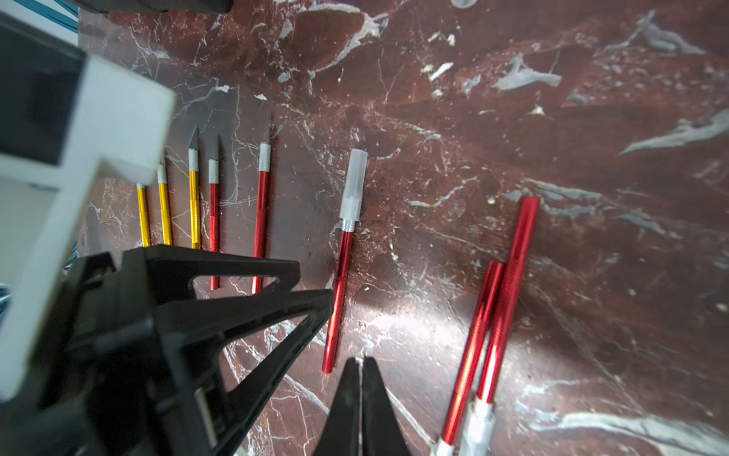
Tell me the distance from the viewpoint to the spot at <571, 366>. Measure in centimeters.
11.5 cm
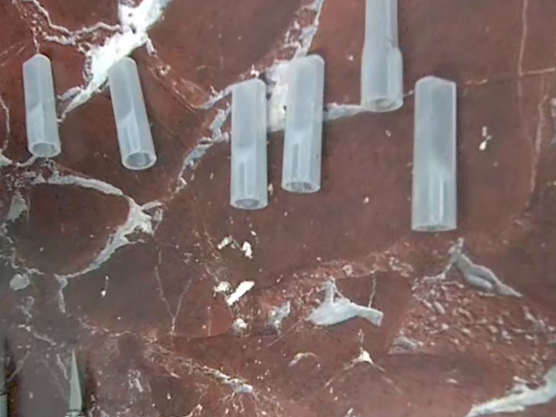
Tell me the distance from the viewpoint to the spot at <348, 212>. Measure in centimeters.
19.1 cm
